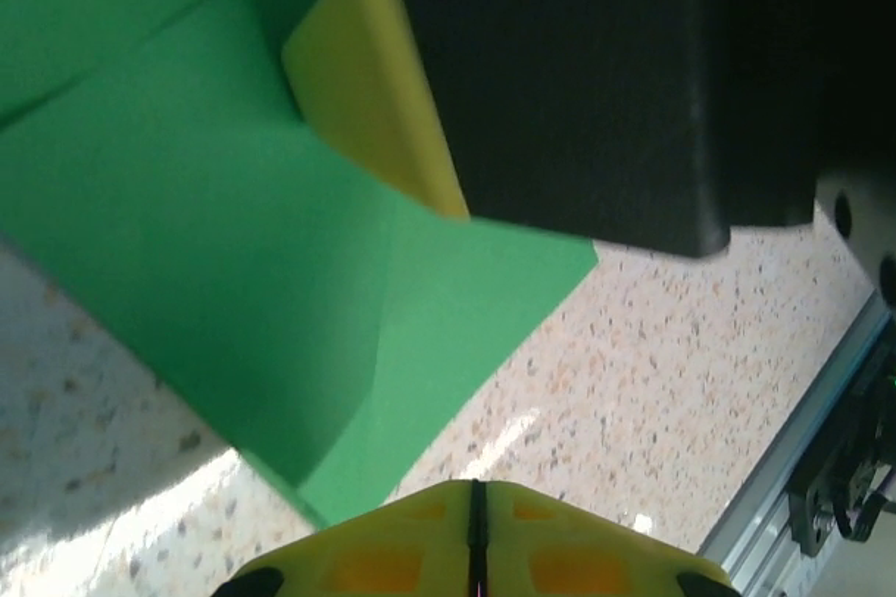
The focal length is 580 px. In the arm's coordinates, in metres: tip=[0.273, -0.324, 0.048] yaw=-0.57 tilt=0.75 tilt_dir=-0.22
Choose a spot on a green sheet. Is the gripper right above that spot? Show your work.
Green sheet: at (325, 318)
Going straight down, the gripper lands at: (363, 430)
Offset right in the image ≈ -0.007 m
Offset up in the image ≈ 0.026 m
Image right, in the arm's axes = (cos(yaw), sin(yaw)) = (cos(-0.57), sin(-0.57)) = (0.842, -0.540)
Image up, in the arm's axes = (-sin(yaw), cos(yaw)) = (0.540, 0.842)
Move = offset right × image right + offset up × image up = -0.007 × (0.842, -0.540) + 0.026 × (0.540, 0.842) = (0.008, 0.026) m
New position = tip + move = (0.273, -0.324) + (0.008, 0.026) = (0.281, -0.298) m
Length of the move = √(0.008² + 0.026²) = 0.027 m
Lined up (within 0.02 m)? 0.027 ≥ 0.02, so no
